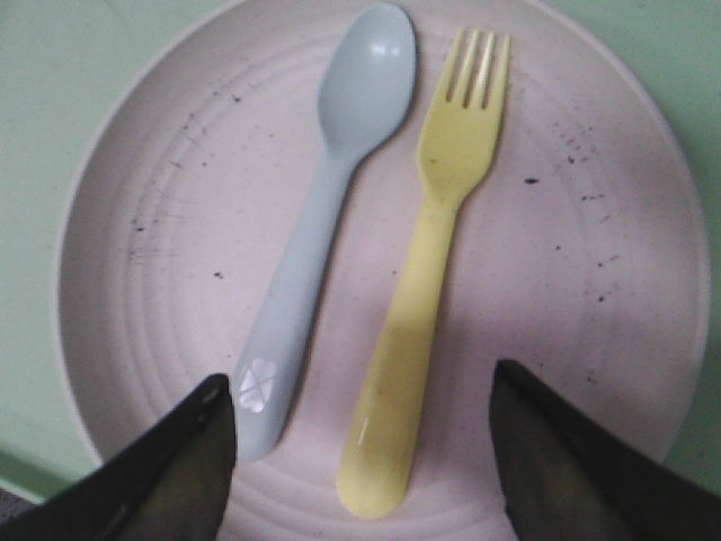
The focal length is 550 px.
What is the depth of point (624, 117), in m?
0.175
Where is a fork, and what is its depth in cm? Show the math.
Location: (434, 281)
Opposite edges: (360, 517), (486, 32)
Size in the image = √((486 - 360)² + (517 - 32)²) = 501 px
Real size ≈ 16.1 cm
Depth = focal length × real size / size in the image = 550 × 16.1 / 501 = 17.7 cm
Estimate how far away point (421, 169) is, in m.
0.185
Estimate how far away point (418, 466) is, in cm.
17.9
